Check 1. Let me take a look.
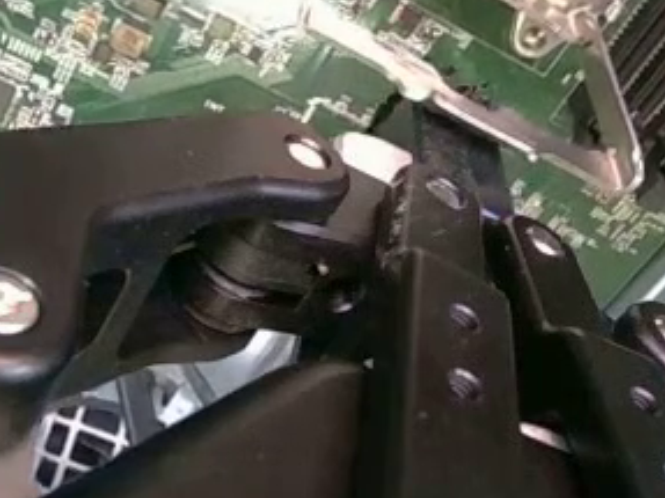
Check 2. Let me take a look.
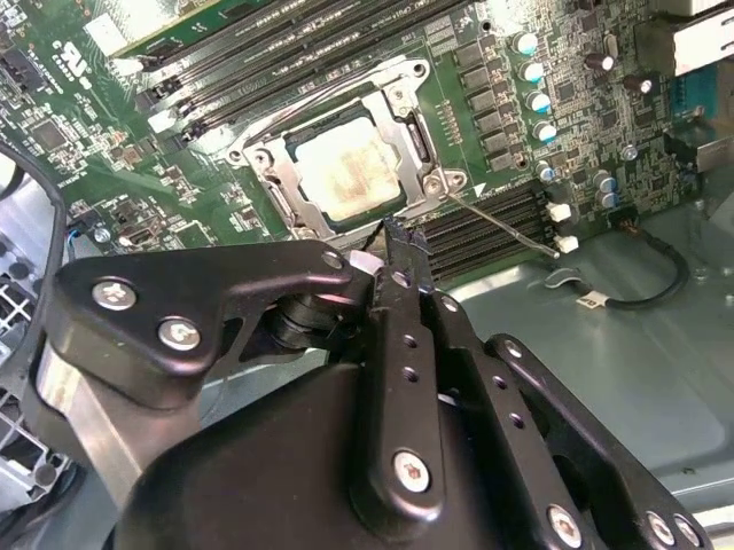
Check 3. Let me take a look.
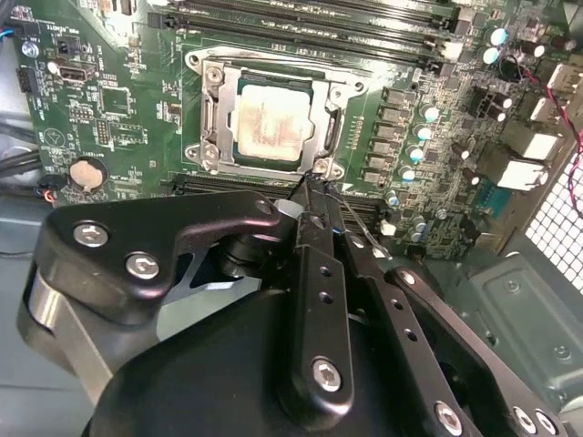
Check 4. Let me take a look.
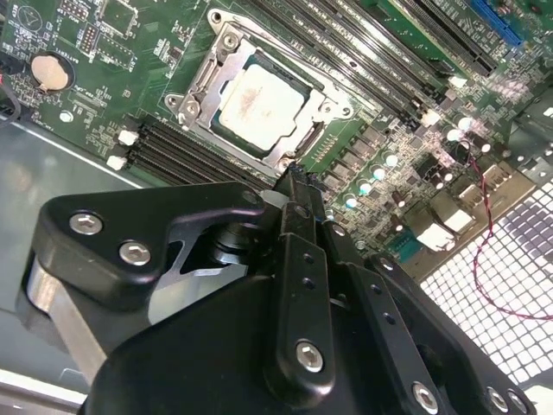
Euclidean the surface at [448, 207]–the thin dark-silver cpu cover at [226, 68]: 0.173 m.
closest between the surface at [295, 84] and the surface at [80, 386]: The surface at [80, 386].
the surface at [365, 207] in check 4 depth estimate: 0.259 m.
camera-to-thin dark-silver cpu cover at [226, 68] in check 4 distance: 0.196 m.
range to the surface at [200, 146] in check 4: 0.229 m.
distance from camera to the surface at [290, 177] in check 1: 0.110 m.
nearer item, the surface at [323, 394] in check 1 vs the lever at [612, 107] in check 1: The surface at [323, 394] in check 1.
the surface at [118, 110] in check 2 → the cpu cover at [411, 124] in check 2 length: 0.133 m.
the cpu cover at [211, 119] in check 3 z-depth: 0.211 m.
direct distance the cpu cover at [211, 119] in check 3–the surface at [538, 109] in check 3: 0.187 m.
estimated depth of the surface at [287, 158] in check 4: 0.230 m.
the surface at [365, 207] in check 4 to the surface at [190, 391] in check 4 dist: 0.222 m.
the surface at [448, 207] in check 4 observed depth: 0.236 m.
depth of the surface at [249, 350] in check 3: 0.068 m.
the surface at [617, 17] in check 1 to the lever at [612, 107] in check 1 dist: 0.020 m.
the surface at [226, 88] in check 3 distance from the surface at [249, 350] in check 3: 0.166 m.
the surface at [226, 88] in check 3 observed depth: 0.201 m.
